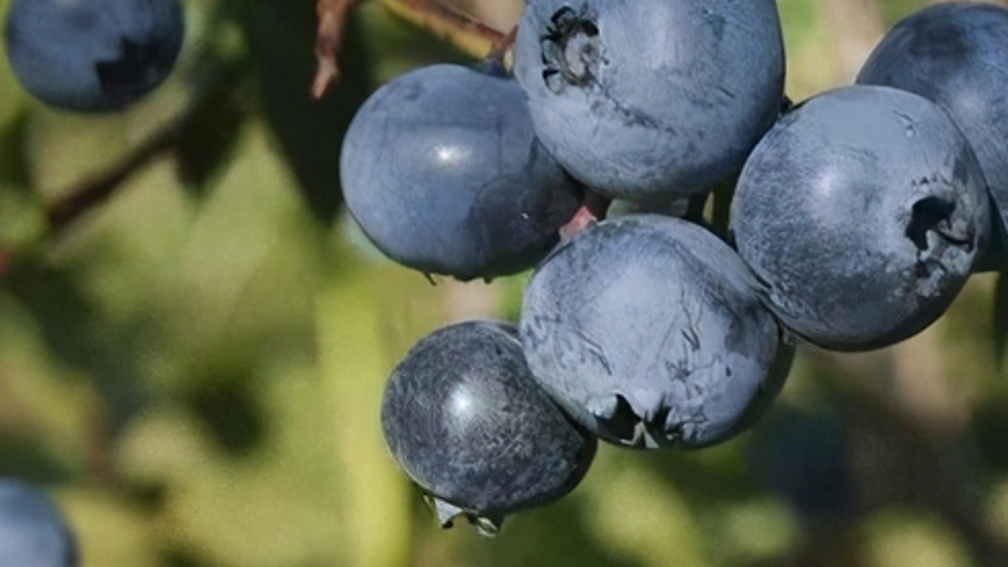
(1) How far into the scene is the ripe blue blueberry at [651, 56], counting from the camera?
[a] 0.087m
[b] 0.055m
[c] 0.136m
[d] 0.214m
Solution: c
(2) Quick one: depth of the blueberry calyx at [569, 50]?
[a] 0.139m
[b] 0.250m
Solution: a
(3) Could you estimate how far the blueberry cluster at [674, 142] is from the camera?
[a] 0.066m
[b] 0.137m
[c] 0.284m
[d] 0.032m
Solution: b
